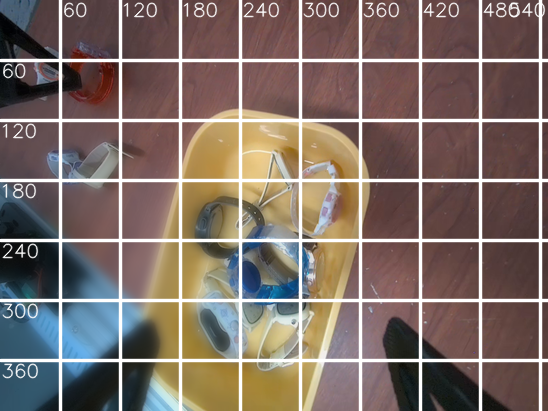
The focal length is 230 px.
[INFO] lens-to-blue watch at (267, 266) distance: 23 centimetres
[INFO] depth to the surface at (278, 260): 24 centimetres
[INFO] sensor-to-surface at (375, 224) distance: 23 centimetres
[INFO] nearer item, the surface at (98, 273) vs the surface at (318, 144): the surface at (318, 144)
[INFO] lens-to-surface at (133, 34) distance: 32 centimetres
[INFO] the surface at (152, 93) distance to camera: 30 centimetres
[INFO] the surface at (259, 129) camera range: 22 centimetres
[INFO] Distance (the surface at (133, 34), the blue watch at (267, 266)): 35 centimetres
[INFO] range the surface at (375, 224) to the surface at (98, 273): 36 centimetres
